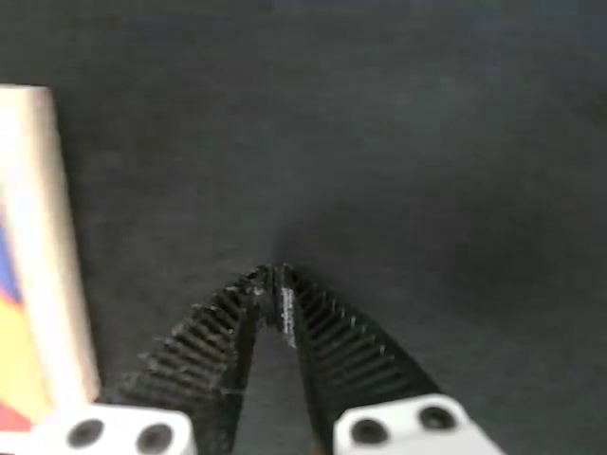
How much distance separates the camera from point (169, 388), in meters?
approximately 0.085 m
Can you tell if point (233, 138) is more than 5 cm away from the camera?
yes
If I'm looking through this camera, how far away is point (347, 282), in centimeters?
approximately 13.1 cm
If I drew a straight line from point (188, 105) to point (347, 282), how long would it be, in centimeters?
approximately 6.8 cm
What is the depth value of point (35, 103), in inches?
approximately 4.5 in
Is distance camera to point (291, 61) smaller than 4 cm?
no
